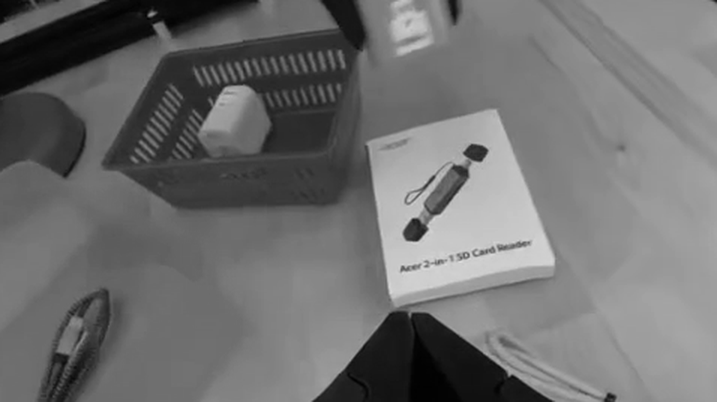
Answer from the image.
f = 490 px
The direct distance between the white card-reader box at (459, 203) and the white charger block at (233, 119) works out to 15.8 centimeters.
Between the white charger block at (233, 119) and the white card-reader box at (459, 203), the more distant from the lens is the white charger block.
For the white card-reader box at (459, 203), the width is 8.3 centimeters.
